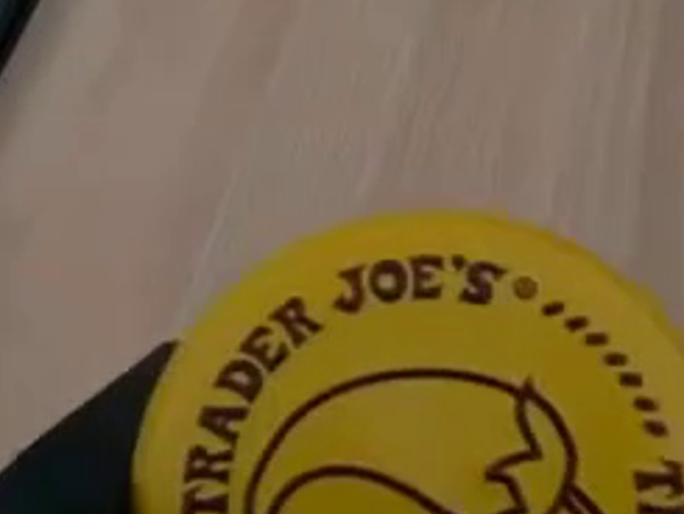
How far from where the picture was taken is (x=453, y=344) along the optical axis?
0.234 ft

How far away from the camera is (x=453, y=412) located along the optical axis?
0.228 ft

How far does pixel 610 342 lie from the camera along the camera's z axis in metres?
0.07

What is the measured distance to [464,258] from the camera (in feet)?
0.24

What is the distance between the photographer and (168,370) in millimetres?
74

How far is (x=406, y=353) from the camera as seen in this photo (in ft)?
0.23

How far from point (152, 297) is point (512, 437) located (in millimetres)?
288

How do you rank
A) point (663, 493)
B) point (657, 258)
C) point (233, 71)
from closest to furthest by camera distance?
point (663, 493)
point (657, 258)
point (233, 71)

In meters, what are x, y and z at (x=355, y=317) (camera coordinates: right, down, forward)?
(0.001, 0.005, 0.073)

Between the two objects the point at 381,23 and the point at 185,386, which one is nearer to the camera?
the point at 185,386

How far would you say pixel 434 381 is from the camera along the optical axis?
0.07 metres

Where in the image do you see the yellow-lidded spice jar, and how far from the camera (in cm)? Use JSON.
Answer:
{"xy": [442, 462], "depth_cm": 6.8}

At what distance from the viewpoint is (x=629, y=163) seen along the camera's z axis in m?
0.20

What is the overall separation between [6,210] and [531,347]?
1.052 ft

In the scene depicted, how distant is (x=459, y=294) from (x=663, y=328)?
0.054 ft

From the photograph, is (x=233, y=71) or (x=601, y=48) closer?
(x=601, y=48)

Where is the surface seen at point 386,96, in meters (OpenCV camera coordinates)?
(0.010, -0.037, 0.206)

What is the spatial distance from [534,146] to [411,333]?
0.14 m
